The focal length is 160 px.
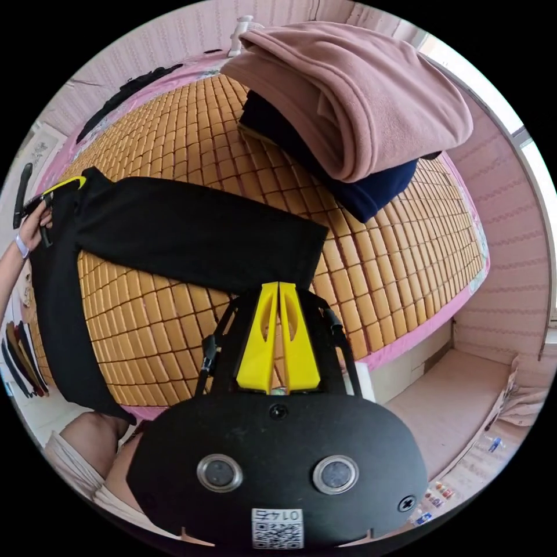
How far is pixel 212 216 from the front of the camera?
0.182 m

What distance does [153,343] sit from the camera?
167 mm

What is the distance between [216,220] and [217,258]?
48 mm

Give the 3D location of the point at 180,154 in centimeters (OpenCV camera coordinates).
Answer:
(-17.2, -23.0, 19.8)

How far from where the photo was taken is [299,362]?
0.215 ft

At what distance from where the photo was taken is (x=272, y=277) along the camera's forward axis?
0.182m

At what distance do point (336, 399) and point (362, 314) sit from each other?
16.6 cm

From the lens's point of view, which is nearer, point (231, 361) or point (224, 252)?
point (231, 361)

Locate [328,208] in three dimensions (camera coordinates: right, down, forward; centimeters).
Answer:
(6.5, -10.2, 19.6)

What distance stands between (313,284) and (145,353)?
0.241 m

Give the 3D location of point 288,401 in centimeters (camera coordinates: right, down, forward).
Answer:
(0.3, 3.9, 4.7)

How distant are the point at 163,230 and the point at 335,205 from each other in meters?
0.230

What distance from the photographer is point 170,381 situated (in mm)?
163

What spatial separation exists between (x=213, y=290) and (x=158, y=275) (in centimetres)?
8.1

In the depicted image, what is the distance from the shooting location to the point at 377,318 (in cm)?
19.0

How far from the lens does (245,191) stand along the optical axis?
0.633 ft

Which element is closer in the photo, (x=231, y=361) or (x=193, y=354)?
(x=231, y=361)

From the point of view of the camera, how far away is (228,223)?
0.182 m

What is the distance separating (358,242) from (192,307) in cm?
22.1

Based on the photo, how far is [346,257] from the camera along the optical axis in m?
0.193

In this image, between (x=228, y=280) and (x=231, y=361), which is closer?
(x=231, y=361)
